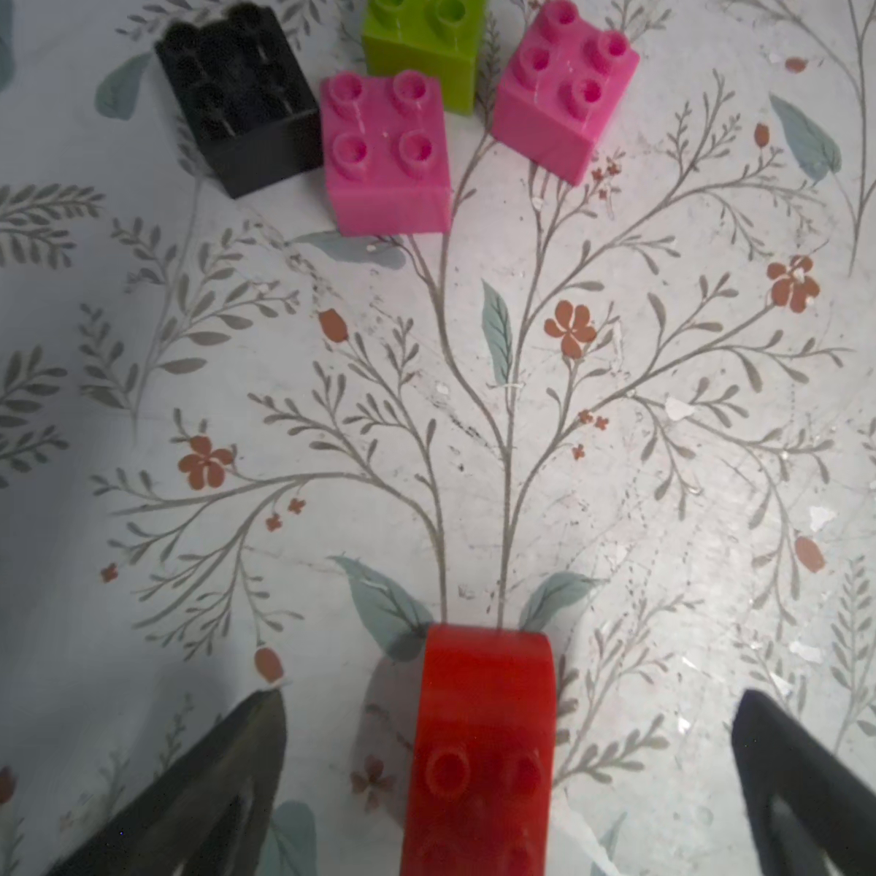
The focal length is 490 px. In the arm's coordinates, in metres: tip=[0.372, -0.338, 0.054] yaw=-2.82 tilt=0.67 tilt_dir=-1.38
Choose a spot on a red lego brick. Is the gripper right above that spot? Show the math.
Red lego brick: at (482, 752)
Where the gripper would land: (495, 691)
Gap right in the image ≈ -0.003 m
Gap up in the image ≈ -0.012 m
Image right, in the arm's axes = (cos(yaw), sin(yaw)) = (cos(-2.82), sin(-2.82)) = (-0.949, -0.316)
Image up, in the arm's axes = (-sin(yaw), cos(yaw)) = (0.316, -0.949)
Move = gap right * image right + gap up * image up = -0.003 * (-0.949, -0.316) + (-0.012) * (0.316, -0.949) = (-0.001, 0.012) m
Goal = tip + move = (0.372, -0.338) + (-0.001, 0.012) = (0.371, -0.326) m
Length of the move = sqrt((-0.001)^2 + 0.012^2) = 0.012 m
Lined up (within 0.02 m)? 0.012 < 0.02, so yes
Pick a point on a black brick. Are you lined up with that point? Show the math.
Black brick: at (240, 100)
Where the gripper would land: (495, 691)
Gap right in the image ≈ -0.066 m
Gap up in the image ≈ 0.135 m
Image right, in the arm's axes = (cos(yaw), sin(yaw)) = (cos(-2.82), sin(-2.82)) = (-0.949, -0.316)
Image up, in the arm's axes = (-sin(yaw), cos(yaw)) = (0.316, -0.949)
Move = gap right * image right + gap up * image up = -0.066 * (-0.949, -0.316) + 0.135 * (0.316, -0.949) = (0.105, -0.107) m
Goal = tip + move = (0.372, -0.338) + (0.105, -0.107) = (0.477, -0.445) m
Length of the move = sqrt(0.105^2 + (-0.107)^2) = 0.150 m
Lined up (within 0.02 m)? 0.150 >= 0.02, so no
